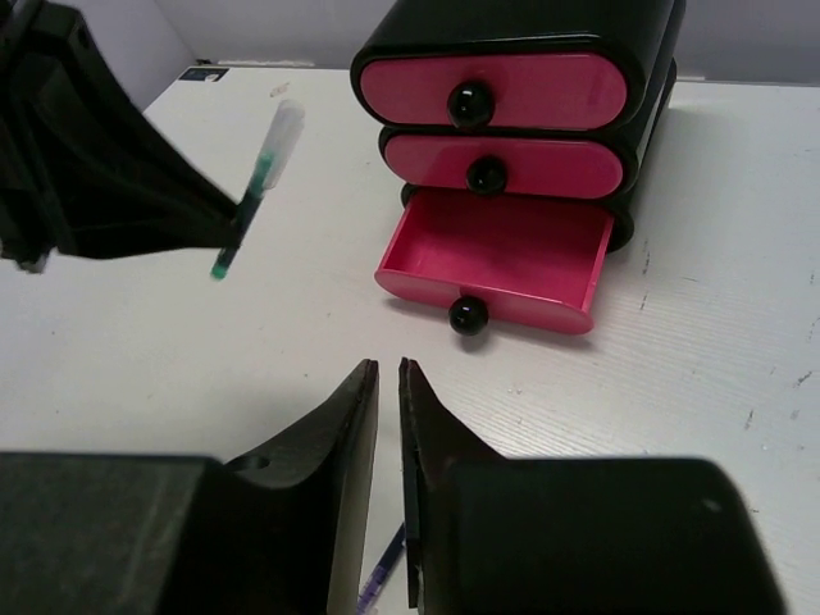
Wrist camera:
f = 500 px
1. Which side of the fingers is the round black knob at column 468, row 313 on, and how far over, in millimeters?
About 48 mm to the right.
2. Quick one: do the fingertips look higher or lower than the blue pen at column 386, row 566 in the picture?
The fingertips are higher in the picture.
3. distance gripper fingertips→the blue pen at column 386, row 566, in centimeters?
22 cm away.
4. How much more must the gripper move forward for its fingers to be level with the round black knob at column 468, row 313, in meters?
0.16 m forward.
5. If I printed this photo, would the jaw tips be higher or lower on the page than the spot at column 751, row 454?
In the photo, the jaw tips appear higher than the spot at column 751, row 454.
